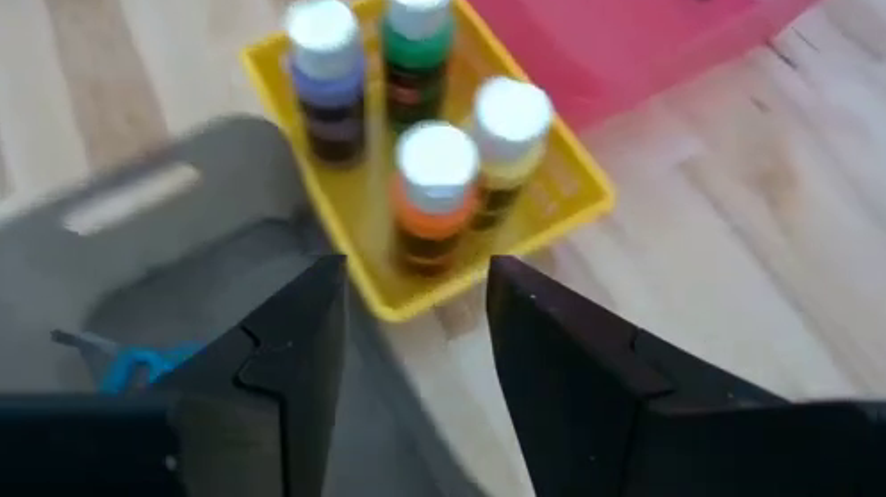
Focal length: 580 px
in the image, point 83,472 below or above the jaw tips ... below
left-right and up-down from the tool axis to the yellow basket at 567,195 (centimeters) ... 8 to the right, 5 down
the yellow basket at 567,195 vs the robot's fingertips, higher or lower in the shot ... higher
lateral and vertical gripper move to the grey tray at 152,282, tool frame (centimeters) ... 12 to the left, 10 down
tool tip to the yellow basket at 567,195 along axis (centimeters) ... 15
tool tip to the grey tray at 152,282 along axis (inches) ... 6
